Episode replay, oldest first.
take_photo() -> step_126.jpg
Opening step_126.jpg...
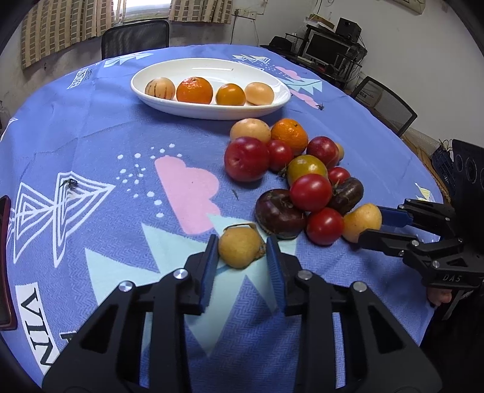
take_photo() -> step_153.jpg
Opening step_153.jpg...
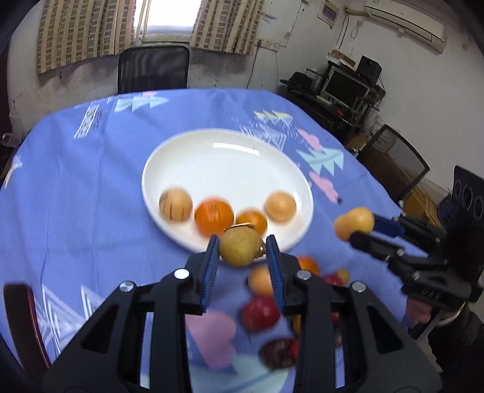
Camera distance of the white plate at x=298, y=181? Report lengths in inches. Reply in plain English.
12.2 inches from the camera.
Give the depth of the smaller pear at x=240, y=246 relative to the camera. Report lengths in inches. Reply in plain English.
Roughly 4.2 inches from the viewpoint.
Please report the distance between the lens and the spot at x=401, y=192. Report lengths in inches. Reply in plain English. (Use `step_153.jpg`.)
The spot at x=401, y=192 sits about 34.6 inches away.
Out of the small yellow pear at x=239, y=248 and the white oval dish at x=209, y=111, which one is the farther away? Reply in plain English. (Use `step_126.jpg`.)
The white oval dish is more distant.
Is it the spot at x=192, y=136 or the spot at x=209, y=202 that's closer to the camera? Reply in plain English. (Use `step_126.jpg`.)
The spot at x=209, y=202 sits closer.
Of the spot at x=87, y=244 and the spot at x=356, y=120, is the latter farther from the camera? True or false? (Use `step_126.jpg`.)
True
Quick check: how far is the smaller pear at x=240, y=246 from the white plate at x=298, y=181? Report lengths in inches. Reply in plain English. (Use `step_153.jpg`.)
Straight line: 9.1 inches.
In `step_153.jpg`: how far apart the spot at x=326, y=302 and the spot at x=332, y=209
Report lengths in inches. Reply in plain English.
That's roughly 11.7 inches.
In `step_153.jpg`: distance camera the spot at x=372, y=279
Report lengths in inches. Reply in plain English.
Roughly 9.0 inches.
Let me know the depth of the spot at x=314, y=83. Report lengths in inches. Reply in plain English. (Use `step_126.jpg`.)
Somewhere near 17.1 inches.
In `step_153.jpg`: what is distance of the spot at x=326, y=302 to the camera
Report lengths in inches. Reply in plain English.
Its depth is about 2.3 inches.
